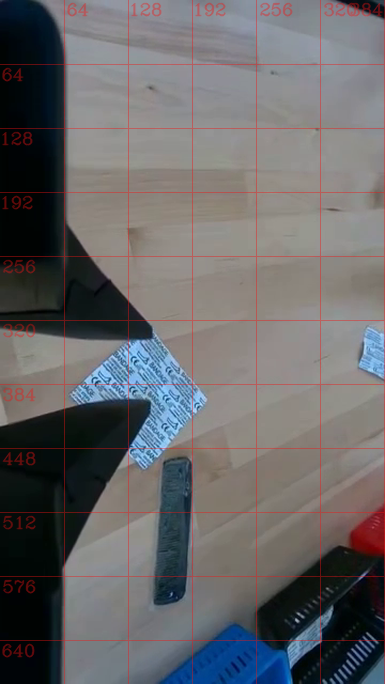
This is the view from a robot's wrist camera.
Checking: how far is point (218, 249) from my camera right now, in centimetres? I'd estimate 32.0 cm.
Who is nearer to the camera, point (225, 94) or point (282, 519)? Pretty sure it's point (225, 94).
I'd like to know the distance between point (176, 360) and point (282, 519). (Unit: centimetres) Roughly 21.7 cm.
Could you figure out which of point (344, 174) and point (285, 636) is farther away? It would be point (344, 174).
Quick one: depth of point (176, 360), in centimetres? About 30.1 cm from the camera.
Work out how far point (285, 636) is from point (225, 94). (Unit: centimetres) Best guess: 50.2 cm.
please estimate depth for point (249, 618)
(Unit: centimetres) Somewhere near 35.0 cm.
